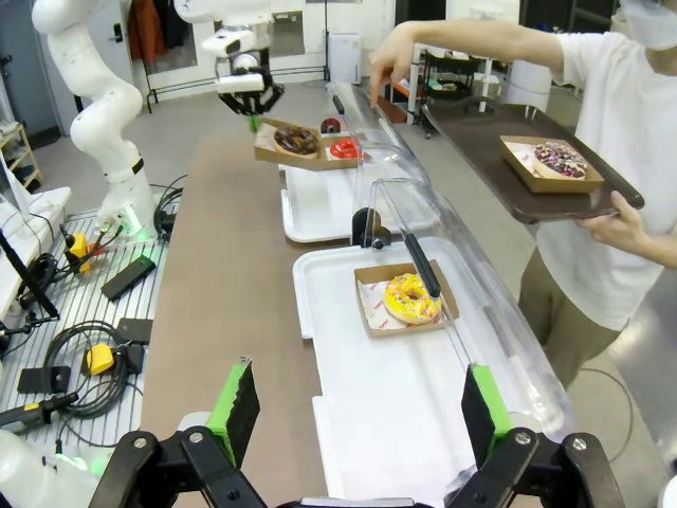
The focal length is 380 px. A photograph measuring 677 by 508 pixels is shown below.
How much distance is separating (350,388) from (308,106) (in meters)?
3.39

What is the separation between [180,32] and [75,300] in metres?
3.80

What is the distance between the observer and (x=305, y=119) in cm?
322.2

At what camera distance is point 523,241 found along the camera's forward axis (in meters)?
2.08

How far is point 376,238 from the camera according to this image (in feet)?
2.18

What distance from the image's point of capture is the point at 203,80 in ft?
12.59

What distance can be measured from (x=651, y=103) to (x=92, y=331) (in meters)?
1.16

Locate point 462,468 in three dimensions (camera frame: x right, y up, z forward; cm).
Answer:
(15.5, -25.8, 41.9)

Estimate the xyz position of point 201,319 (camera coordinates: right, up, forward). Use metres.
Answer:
(-0.229, -0.093, 0.607)

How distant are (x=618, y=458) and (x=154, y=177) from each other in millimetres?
3255

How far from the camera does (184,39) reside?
136.28 inches

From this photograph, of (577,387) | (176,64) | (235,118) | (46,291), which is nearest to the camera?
(46,291)

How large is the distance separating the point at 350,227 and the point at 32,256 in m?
0.91

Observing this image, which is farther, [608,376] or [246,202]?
[608,376]

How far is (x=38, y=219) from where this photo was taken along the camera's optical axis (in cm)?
95.2

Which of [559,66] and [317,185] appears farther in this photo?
[317,185]

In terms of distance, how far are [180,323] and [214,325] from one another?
2.43 inches

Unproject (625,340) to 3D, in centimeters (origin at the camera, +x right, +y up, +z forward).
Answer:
(147.6, -39.8, 156.6)

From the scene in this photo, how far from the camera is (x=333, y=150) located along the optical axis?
0.95m

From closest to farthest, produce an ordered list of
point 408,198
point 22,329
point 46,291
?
point 408,198, point 22,329, point 46,291

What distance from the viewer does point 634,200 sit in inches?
17.35

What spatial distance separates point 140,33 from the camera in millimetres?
3222

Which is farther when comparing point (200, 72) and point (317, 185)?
point (200, 72)
